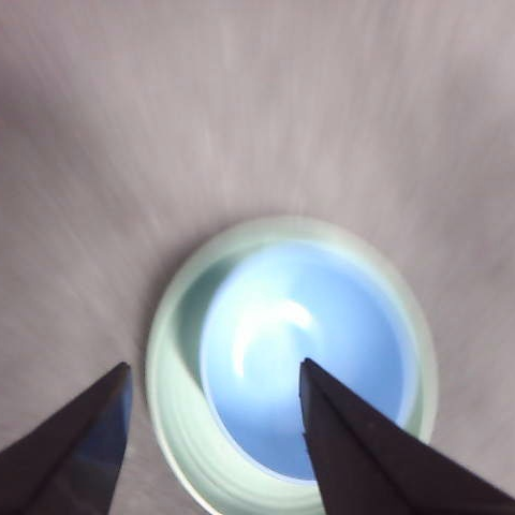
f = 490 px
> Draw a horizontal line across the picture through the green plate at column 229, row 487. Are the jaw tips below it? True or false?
false
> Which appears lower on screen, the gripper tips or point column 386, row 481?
point column 386, row 481
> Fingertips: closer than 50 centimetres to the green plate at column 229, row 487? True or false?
true
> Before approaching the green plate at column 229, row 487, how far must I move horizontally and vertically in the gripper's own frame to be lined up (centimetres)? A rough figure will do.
right 1 centimetre, then down 17 centimetres
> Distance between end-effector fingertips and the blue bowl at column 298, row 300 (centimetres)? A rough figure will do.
23 centimetres
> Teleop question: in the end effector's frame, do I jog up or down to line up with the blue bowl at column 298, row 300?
down
